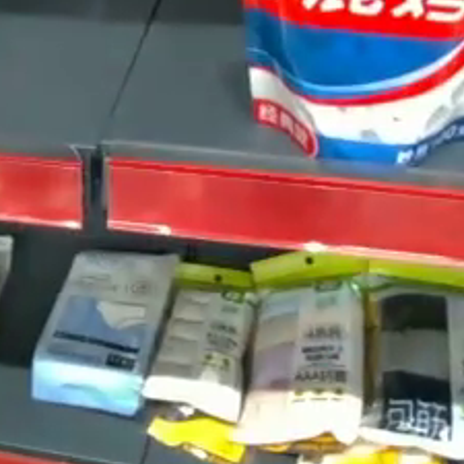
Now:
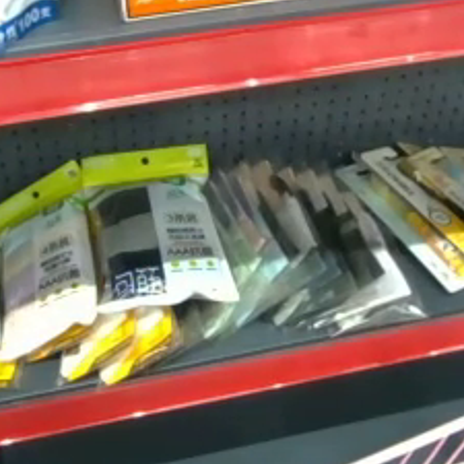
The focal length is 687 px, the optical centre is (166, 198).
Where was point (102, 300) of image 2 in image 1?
[366, 419]
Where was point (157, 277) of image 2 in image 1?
[443, 420]
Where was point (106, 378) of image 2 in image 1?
out of view
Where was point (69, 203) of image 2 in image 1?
[348, 285]
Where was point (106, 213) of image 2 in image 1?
[390, 313]
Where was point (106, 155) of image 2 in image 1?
hidden
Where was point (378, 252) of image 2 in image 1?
out of view
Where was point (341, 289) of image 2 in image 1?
out of view
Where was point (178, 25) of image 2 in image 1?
out of view
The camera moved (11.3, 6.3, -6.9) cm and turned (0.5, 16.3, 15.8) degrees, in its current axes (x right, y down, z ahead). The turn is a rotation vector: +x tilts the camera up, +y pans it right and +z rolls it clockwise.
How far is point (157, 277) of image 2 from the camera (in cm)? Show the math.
In image 1: (443, 420)
Lens distortion: small
Without the rotation = (443, 420) rotated by (-0.5, -16.3, -15.8) degrees = (282, 357)
Parallax in x = 282 - 157 = 125 px
Pixels from centre = 282 - 166 = 116 px
Depth = (focal length · move right - pixels from centre · move ahead) / parallax = (687 · 11.3 - 116 · (-6.9)) / 125 = (7763.1 - (-800.4)) / 125 = 8563.5 / 125 = 68.5 cm
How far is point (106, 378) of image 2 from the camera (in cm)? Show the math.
In image 1: out of view, so can't triangulate
Estimated depth ≈ 69.9 cm
